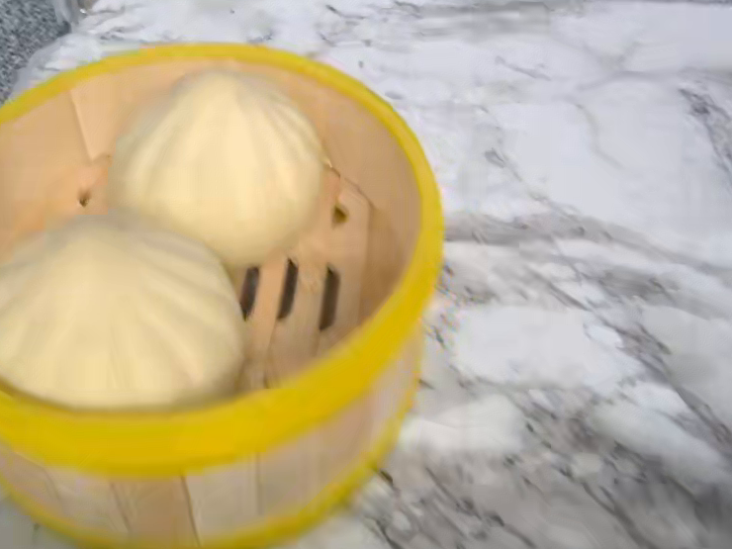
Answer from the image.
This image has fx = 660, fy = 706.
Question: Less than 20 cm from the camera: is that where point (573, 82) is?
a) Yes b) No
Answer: b)

